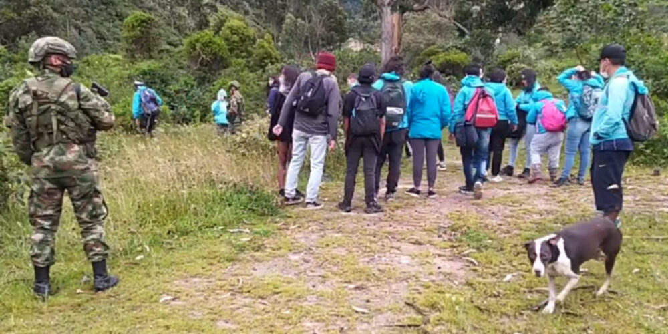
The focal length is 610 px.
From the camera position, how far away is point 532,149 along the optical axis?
847 centimetres

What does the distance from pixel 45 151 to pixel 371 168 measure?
3.36m

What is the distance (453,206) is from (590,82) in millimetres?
2446

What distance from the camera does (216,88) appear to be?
2120cm

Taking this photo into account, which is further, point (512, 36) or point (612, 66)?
point (512, 36)

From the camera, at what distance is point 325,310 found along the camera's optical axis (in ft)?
13.2

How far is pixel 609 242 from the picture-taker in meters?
4.14

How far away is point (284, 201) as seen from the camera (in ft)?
23.3

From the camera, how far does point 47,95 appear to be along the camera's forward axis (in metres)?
4.12

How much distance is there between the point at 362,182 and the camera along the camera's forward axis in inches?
335

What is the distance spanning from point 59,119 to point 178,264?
151 cm

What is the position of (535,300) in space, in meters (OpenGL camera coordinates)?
(1.37, -0.91, -4.14)

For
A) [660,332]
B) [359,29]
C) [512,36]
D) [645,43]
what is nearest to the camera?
[660,332]

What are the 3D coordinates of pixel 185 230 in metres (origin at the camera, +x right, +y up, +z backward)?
(-1.41, -0.61, -5.80)

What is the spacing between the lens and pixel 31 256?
4.40 meters

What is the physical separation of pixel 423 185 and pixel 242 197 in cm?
301

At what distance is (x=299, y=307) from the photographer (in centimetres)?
406

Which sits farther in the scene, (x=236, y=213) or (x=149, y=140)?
(x=149, y=140)

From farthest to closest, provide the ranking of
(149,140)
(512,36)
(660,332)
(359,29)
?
1. (359,29)
2. (512,36)
3. (149,140)
4. (660,332)

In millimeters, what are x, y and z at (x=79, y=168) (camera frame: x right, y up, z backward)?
(-1788, -7, -4273)

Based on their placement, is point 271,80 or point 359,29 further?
point 359,29

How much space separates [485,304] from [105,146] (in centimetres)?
761

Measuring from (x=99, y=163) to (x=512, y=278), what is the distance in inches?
225
